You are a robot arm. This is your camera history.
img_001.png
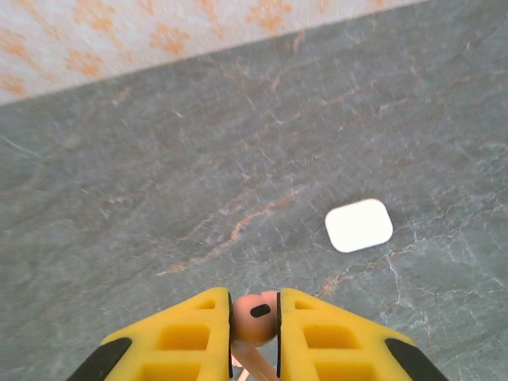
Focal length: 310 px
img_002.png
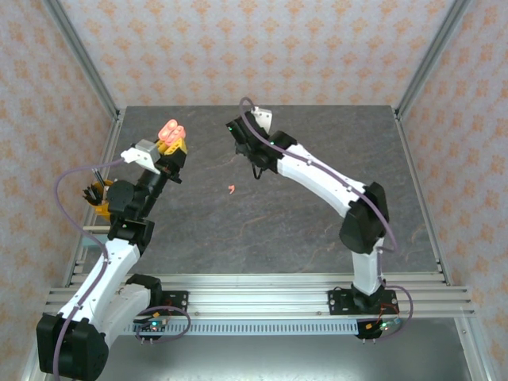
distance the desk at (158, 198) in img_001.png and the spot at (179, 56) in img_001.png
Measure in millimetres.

225 mm

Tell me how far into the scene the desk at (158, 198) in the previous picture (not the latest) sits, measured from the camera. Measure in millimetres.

383 mm

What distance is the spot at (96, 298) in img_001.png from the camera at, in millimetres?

354 mm

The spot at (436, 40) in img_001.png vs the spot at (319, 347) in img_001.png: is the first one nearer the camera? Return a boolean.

False

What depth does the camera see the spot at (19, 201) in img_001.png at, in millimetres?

441 mm

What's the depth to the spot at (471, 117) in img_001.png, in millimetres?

326 mm

